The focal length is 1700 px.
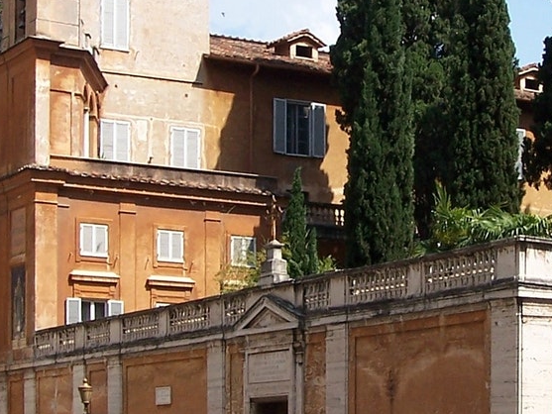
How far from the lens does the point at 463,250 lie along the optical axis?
29.4 metres

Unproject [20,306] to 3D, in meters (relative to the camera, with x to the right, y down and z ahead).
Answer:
(-7.33, 2.86, 49.73)

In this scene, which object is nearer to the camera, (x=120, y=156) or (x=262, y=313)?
(x=262, y=313)

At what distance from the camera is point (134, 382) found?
1696 inches

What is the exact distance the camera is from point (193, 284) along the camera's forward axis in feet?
170

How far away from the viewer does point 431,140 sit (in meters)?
47.0

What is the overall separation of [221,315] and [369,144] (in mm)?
8283

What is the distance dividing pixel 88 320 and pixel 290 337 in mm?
14321

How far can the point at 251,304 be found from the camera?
1444 inches

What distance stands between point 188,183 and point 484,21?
12548mm

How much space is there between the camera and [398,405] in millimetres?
31419

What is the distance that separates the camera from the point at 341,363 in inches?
1307

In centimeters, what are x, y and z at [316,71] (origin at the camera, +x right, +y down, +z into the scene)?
(132, -442, 5551)

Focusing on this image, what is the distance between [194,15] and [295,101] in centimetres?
433

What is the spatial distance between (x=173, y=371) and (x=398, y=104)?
32.4 ft

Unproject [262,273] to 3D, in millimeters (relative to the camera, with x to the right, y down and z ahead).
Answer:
(-310, 1522, 38904)

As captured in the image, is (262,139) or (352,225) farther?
(262,139)

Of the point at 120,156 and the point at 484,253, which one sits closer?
the point at 484,253

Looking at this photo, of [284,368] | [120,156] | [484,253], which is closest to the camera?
[484,253]

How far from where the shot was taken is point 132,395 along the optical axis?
142ft

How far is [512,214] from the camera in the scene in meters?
39.9

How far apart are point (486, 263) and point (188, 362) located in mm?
12841

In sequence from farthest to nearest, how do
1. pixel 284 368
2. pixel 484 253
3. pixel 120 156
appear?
1. pixel 120 156
2. pixel 284 368
3. pixel 484 253
